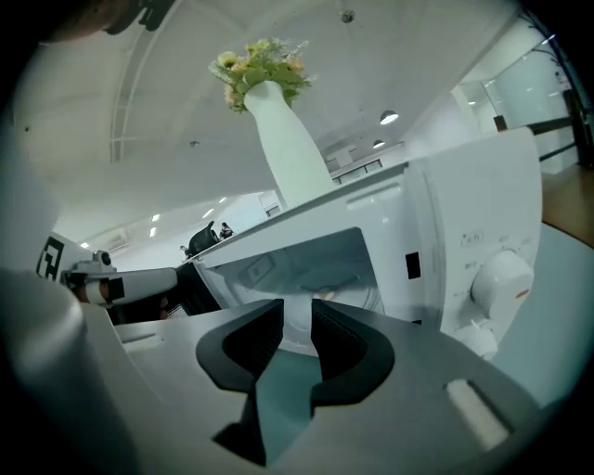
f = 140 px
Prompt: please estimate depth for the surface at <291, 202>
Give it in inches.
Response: About 9.4 inches.

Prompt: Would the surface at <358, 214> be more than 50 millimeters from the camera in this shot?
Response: Yep.

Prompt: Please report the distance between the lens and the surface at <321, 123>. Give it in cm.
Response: Roughly 367.2 centimeters from the viewpoint.

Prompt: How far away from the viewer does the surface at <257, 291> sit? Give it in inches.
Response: That's 13.7 inches.

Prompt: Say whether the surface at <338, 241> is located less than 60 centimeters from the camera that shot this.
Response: Yep.

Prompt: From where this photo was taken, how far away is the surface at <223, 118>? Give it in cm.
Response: I'd estimate 224.7 centimeters.

